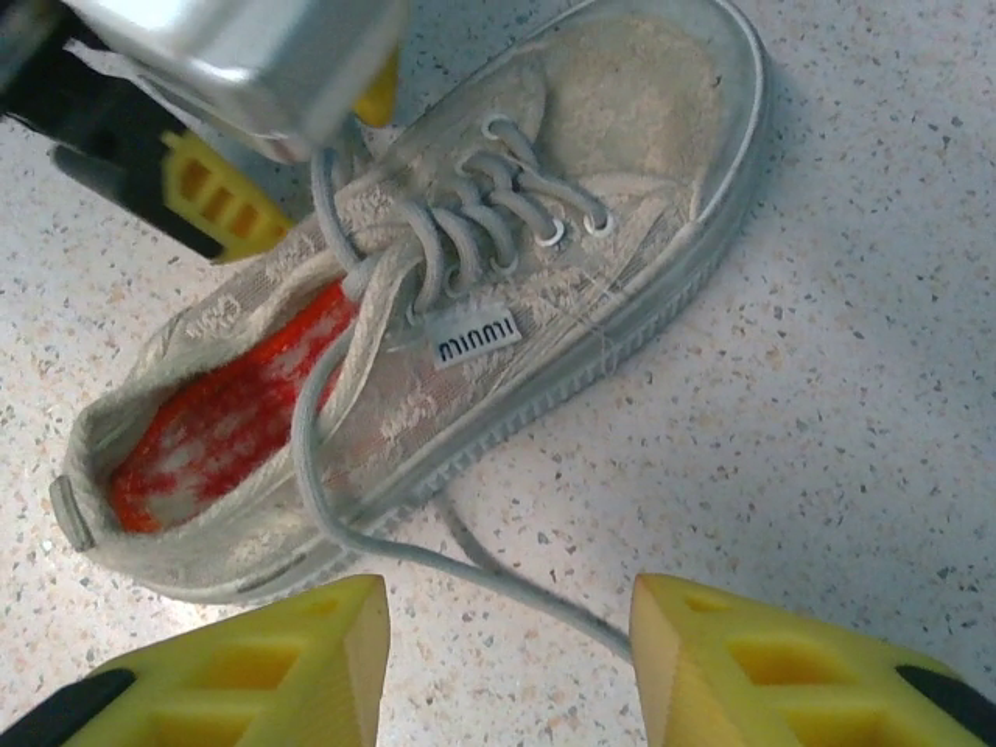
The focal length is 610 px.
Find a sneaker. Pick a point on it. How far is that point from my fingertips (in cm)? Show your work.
Where the fingertips would meet: at (509, 606), depth ≈ 9.3 cm
Sneaker: at (548, 217), depth ≈ 17.9 cm
Ahead = object depth − fingertip depth = 17.9 − 9.3 = 8.6 cm
Right of the fingertips ≈ 1.3 cm
Down from the fingertips ≈ -8.2 cm
Distance = √(ahead² + right² + down²) = √(8.6² + 1.3² + (-8.2)²) = 12.0 cm
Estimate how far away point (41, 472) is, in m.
0.210
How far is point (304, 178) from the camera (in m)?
0.232
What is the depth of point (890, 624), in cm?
19.0
